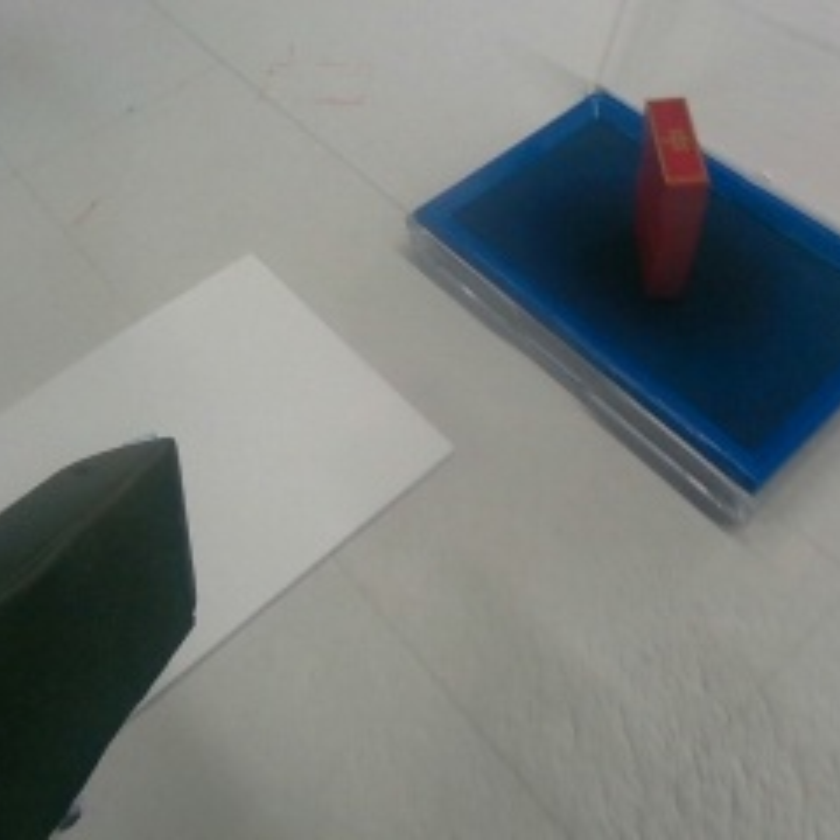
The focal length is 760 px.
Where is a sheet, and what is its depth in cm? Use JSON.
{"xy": [271, 414], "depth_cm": 22.2}
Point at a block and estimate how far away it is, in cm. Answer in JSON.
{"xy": [670, 194], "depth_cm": 18.2}
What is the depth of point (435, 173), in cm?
27.0
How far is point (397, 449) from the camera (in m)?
0.213
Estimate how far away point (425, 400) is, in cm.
22.1
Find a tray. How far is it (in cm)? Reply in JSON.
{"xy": [806, 351], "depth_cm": 20.3}
